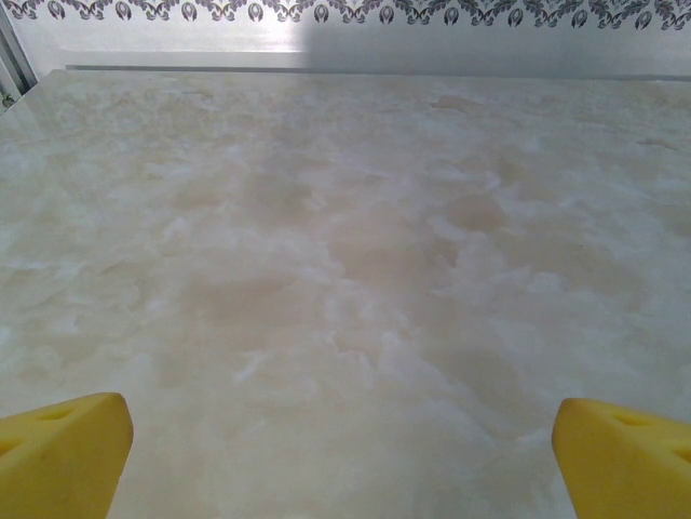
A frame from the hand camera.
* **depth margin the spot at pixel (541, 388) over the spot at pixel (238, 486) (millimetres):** 28
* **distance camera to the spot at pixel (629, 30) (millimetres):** 395
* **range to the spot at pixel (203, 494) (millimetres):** 149
